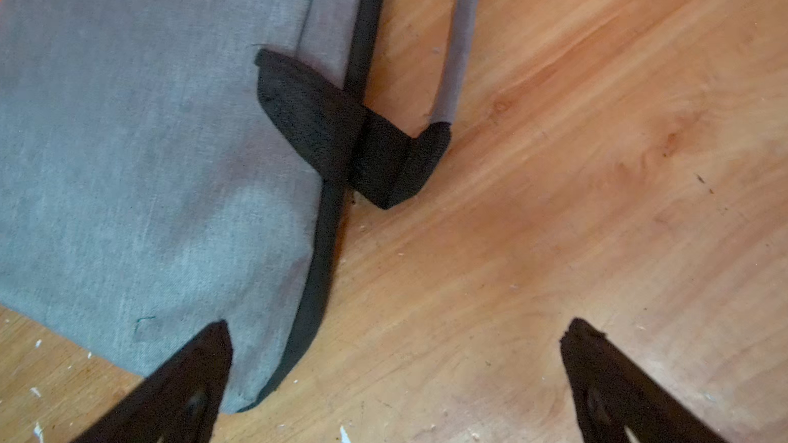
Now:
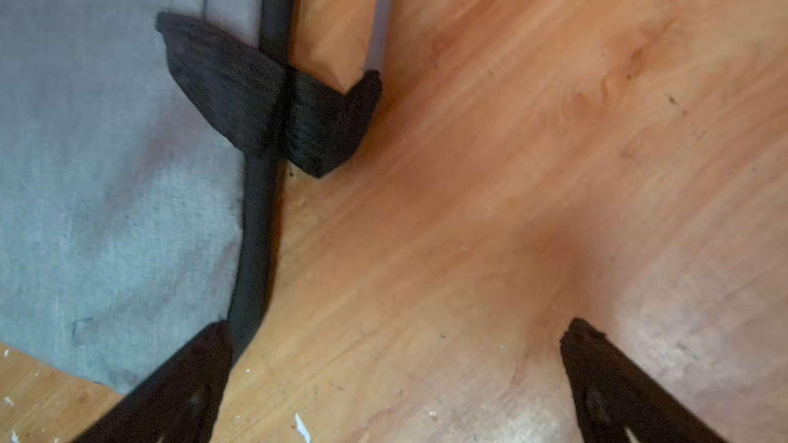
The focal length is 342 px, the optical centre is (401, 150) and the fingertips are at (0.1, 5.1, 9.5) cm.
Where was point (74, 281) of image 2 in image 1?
[144, 280]
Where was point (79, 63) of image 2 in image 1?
[172, 81]
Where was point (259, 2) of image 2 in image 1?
[348, 50]
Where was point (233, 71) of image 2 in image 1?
[321, 106]
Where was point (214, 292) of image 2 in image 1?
[282, 304]
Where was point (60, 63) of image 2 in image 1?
[153, 78]
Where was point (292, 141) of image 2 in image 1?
[360, 173]
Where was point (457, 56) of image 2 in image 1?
[515, 117]
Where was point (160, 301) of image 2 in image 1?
[227, 307]
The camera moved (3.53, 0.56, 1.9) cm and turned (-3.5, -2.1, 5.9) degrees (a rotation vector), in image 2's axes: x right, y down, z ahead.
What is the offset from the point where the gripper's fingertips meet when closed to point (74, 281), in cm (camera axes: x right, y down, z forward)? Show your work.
Match in image 1: (144, 280)
Lens distortion: small
Without the rotation = (144, 280) rotated by (3.5, 2.1, -5.9) degrees = (181, 277)
Shift in x = 181 - 74 = 107 px
Pixels from centre = 181 - 401 = -220 px
Depth = (focal length · move right - pixels from centre · move ahead) / shift = (342 · 3.53 - (-220) · 1.9) / 107 = (1207.26 - (-418)) / 107 = 1625.26 / 107 = 15.2 cm
Right of the camera ≈ -14.6 cm
Down from the camera ≈ 5.5 cm
From the fingertips = (right, down, depth) - fingertips = (-14.6, 5.5, 15.2) - (0.1, 5.1, 9.5) = (-14.7, 0.4, 5.7) cm
Between the fingers? no
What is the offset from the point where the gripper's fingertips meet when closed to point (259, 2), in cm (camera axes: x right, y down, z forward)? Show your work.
Match in image 1: (348, 50)
Lens distortion: small
Without the rotation = (348, 50) rotated by (3.5, 2.1, -5.9) degrees = (349, 33)
Shift in x = 349 - 259 = 90 px
Pixels from centre = 349 - 401 = -52 px
Depth = (focal length · move right - pixels from centre · move ahead) / shift = (342 · 3.53 - (-52) · 1.9) / 90 = (1207.26 - (-98.8)) / 90 = 1306.06 / 90 = 14.5 cm
Right of the camera ≈ -6.1 cm
Down from the camera ≈ -5.9 cm
From the fingertips = (right, down, depth) - fingertips = (-6.1, -5.9, 14.5) - (0.1, 5.1, 9.5) = (-6.2, -11.0, 5.0) cm
Between the fingers? no
